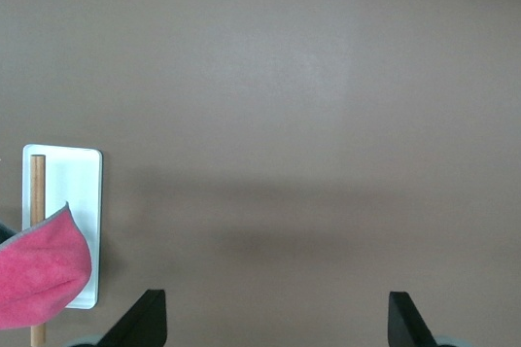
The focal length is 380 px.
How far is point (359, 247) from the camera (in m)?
0.572
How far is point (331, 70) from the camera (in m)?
0.542
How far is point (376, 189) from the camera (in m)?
0.564
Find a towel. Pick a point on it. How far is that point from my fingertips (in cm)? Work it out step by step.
Where the fingertips would meet: pixel (279, 298), depth ≈ 16.4 cm
Towel: pixel (40, 265), depth ≈ 42.9 cm
Ahead = object depth − fingertip depth = 42.9 − 16.4 = 26.5 cm
Right of the fingertips ≈ -29.2 cm
Down from the fingertips ≈ 6.4 cm
Total distance = √(ahead² + right² + down²) = √(26.5² + (-29.2)² + 6.4²) = 39.9 cm
